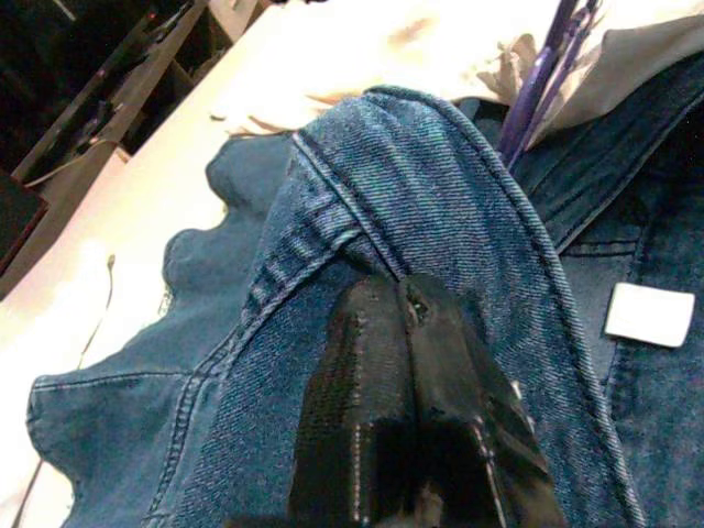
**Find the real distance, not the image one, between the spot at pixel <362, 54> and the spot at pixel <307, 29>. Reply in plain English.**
That's roughly 185 mm.

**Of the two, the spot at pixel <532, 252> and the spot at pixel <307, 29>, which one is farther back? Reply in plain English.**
That would be the spot at pixel <307, 29>.

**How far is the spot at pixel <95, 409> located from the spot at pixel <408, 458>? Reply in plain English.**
Somewhere around 242 mm.

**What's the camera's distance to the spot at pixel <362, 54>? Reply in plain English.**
Estimated at 401 mm.

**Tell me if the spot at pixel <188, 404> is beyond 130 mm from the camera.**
Yep.

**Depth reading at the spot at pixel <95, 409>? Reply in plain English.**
It's roughly 242 mm from the lens.

